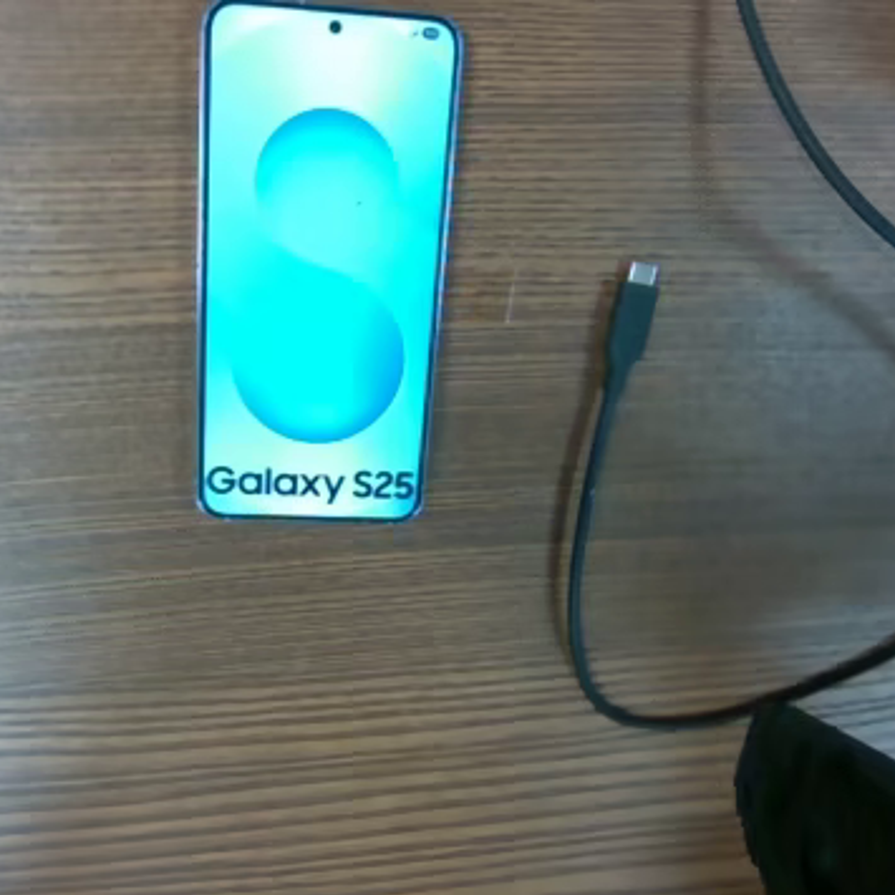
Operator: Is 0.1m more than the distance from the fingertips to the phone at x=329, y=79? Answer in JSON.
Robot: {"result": false}
